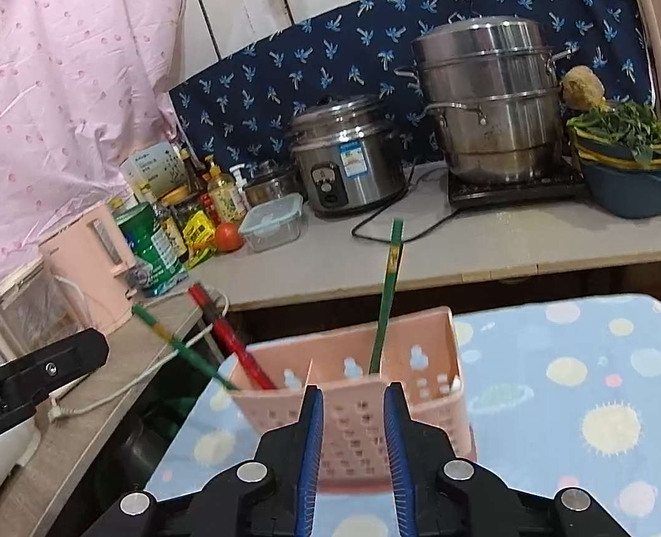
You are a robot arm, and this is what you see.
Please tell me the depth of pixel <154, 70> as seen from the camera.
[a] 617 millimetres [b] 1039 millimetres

[b]

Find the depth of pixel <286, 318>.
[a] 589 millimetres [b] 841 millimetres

[b]

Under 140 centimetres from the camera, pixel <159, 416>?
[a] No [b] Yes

[b]

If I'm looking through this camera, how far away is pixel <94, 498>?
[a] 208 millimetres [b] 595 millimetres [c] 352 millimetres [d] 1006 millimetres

[b]

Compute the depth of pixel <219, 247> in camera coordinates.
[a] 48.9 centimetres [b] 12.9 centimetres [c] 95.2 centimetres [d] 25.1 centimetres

[c]

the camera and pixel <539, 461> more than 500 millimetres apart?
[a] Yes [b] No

[b]

